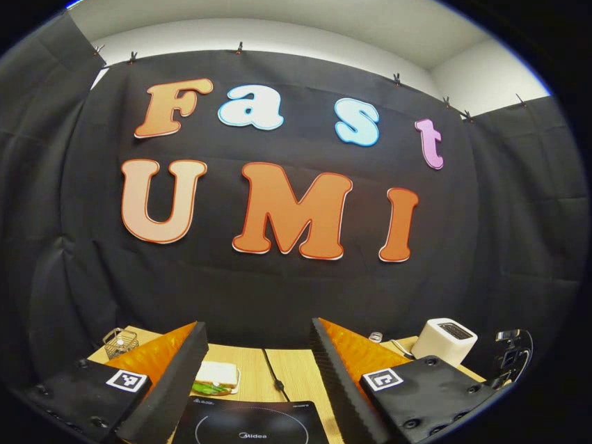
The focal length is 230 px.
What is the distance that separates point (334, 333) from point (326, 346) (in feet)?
0.058

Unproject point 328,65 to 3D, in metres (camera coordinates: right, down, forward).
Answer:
(0.193, -0.787, 0.759)

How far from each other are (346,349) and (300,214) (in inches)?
22.87

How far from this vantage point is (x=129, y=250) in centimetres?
57.0

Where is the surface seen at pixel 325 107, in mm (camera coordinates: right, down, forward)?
(131, -477, 723)

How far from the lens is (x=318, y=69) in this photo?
74.3 cm

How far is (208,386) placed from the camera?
0.352m

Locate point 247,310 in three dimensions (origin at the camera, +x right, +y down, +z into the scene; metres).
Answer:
(-0.148, 0.327, 0.660)

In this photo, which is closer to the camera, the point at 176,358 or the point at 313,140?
the point at 176,358

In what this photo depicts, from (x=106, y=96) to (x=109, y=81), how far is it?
0.434 feet

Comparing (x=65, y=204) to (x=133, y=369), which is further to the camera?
(x=65, y=204)

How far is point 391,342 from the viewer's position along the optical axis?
702 mm

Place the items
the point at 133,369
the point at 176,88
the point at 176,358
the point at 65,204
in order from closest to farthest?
1. the point at 133,369
2. the point at 176,358
3. the point at 65,204
4. the point at 176,88

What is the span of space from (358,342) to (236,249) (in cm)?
57.3

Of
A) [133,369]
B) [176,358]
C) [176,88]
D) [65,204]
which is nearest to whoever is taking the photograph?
[133,369]

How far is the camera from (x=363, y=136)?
73.3cm

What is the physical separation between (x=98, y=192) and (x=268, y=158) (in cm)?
62.1

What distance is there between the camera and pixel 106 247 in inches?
21.57

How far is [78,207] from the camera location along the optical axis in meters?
0.487

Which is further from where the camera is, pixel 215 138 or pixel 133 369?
pixel 215 138

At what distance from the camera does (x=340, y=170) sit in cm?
70.2

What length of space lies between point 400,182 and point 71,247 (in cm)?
121.0

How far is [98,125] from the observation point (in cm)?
52.6
